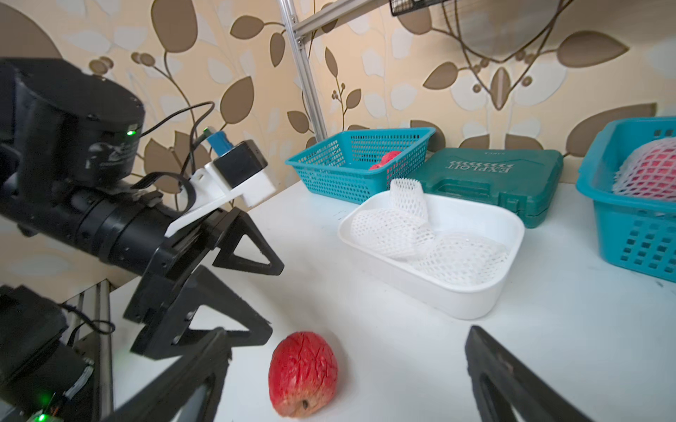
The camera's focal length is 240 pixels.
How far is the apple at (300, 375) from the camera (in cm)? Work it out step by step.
True span ≈ 6.8 cm
Endpoints: (268, 375), (338, 375)
Apparent span = 338 - 268 = 70 px
Distance from the camera = focal length * true span / apparent span = 240 * 6.8 / 70 = 23.3 cm
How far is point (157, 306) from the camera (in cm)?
17.2
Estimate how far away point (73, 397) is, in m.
0.332
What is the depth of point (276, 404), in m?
0.220
